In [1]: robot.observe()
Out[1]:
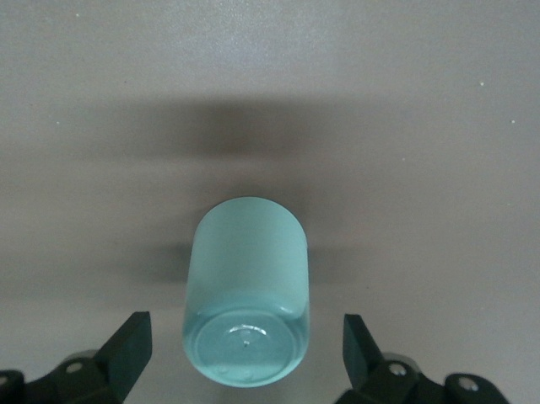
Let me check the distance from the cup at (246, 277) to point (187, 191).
82 millimeters.
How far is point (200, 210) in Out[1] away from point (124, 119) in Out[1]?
67 millimeters.
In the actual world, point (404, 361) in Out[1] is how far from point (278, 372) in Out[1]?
59 millimeters.
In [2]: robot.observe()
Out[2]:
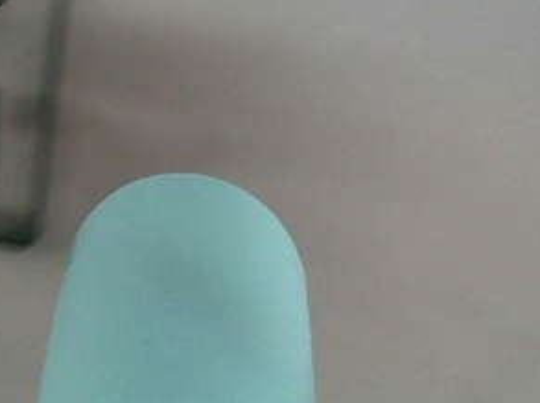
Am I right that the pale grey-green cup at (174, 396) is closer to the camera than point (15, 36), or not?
Yes.
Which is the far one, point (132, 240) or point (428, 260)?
Point (428, 260).
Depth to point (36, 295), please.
410 millimeters.
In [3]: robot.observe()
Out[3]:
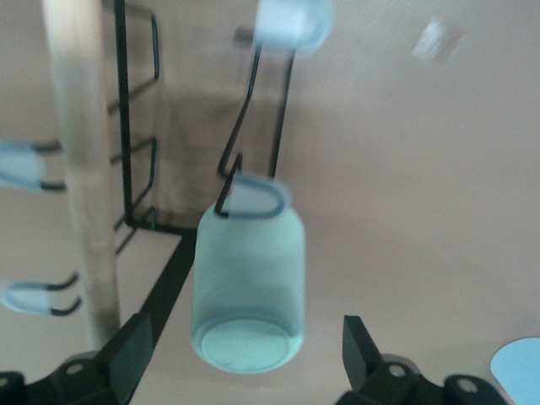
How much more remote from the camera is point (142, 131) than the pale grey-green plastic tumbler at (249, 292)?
101 millimeters.
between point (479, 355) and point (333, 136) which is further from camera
Point (479, 355).
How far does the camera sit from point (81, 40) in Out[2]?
358 millimeters.
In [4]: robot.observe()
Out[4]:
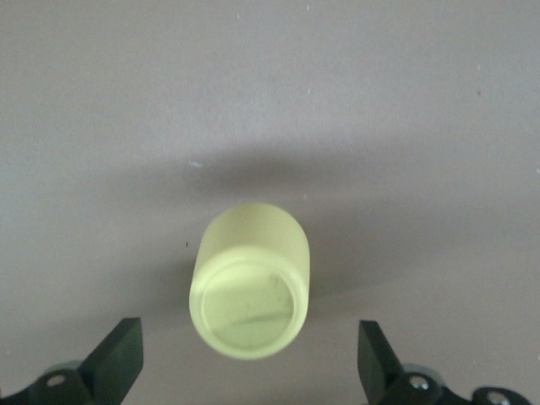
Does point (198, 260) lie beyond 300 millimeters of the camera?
No.
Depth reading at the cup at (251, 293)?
172 millimeters.
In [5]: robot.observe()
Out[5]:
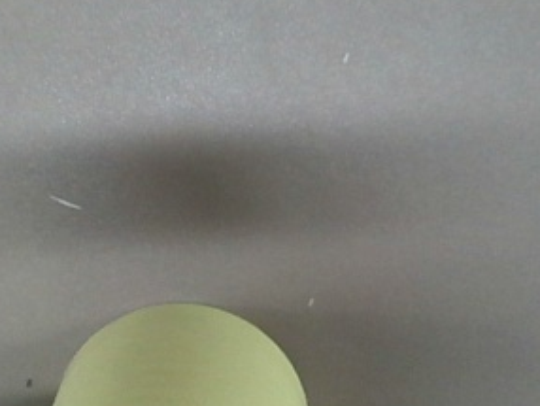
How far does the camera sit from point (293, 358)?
215 millimeters.
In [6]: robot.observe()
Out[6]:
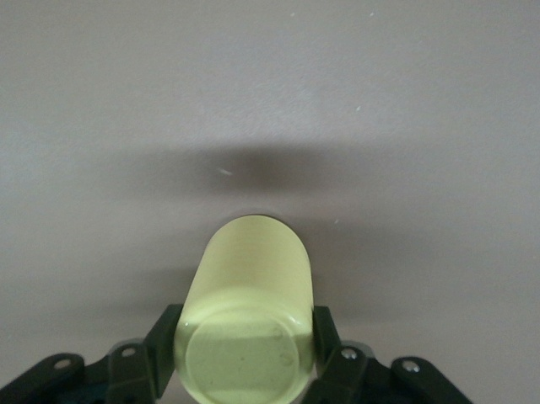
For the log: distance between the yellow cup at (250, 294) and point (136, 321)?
135 millimeters.
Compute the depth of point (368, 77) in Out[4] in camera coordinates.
241 millimeters.
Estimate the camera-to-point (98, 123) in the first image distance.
180 millimeters.
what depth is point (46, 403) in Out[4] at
99 millimeters.
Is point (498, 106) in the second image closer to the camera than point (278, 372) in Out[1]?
No.
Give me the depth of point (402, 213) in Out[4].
254 millimeters.
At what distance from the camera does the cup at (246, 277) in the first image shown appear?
137 millimeters.
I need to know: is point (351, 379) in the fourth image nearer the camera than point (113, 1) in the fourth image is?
No.
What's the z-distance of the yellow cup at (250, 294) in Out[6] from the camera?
123 millimeters.
